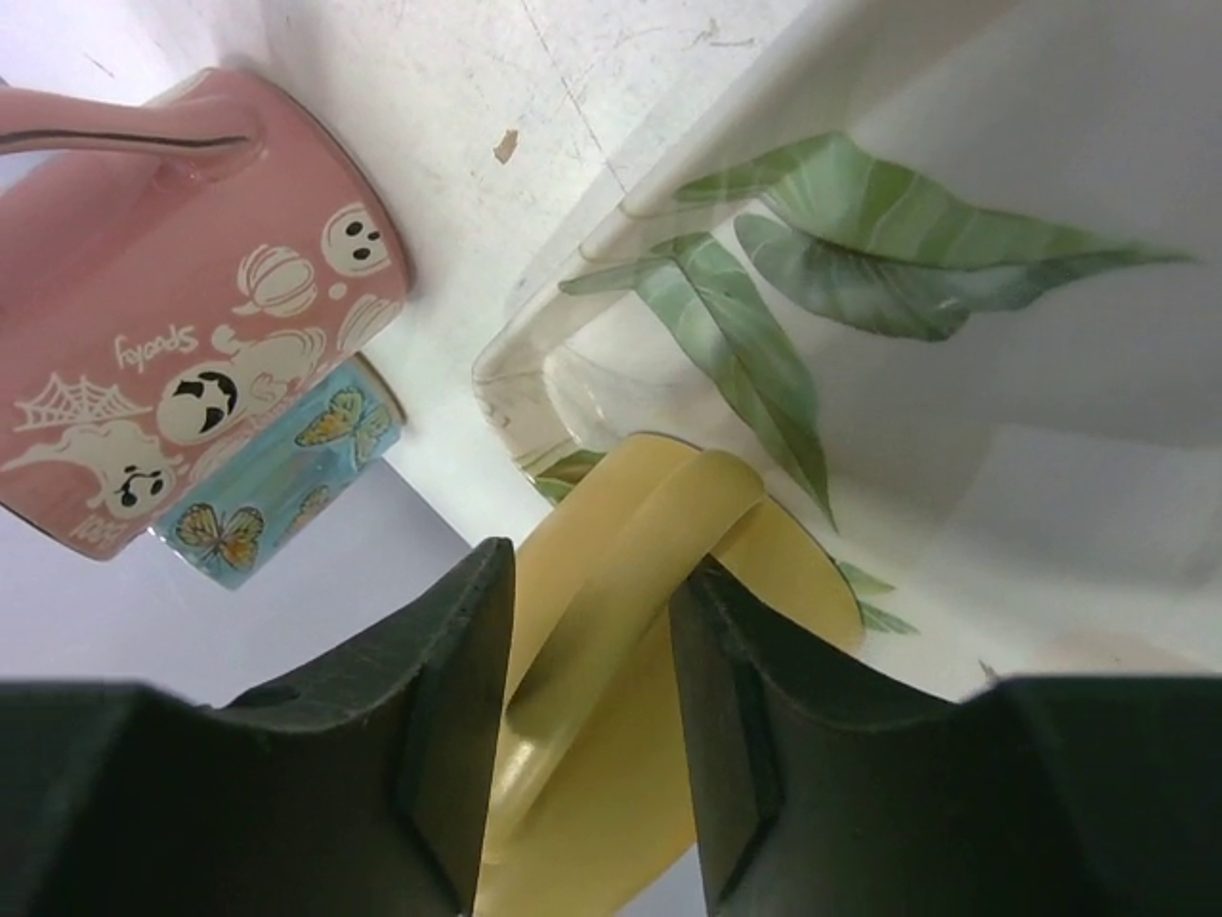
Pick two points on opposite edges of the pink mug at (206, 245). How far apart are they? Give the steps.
True span ~ 10.4 cm
Endpoints: (206, 71), (206, 465)
Span in the image = 465 - 71 = 394 px
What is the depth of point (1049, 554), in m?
0.115
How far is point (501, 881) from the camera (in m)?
0.141
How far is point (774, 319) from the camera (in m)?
0.122
